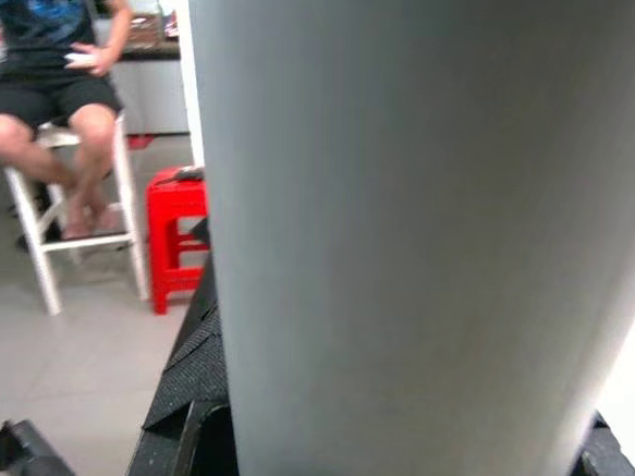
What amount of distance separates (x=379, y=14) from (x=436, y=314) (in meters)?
0.023

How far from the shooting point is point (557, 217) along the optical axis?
0.107 feet

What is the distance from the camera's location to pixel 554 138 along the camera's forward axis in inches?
1.20

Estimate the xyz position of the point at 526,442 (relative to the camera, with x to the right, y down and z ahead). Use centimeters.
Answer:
(2.2, 2.2, 4.7)

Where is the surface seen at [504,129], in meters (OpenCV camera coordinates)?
(0.013, -0.008, 0.030)

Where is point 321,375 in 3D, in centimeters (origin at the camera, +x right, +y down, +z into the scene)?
(0.0, 1.3, 4.2)

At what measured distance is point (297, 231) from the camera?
0.037 meters

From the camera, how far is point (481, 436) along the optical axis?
0.044 m

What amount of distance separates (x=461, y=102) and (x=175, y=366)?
0.056 m

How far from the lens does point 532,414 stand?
44mm

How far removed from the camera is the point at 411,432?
4.4cm

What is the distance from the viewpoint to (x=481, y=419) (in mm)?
42

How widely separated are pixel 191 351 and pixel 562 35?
0.061 m

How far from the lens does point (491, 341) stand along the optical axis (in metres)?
0.037

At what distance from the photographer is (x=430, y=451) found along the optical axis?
4.5cm

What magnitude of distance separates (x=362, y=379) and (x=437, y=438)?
0.010m

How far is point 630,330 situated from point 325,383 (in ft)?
0.111
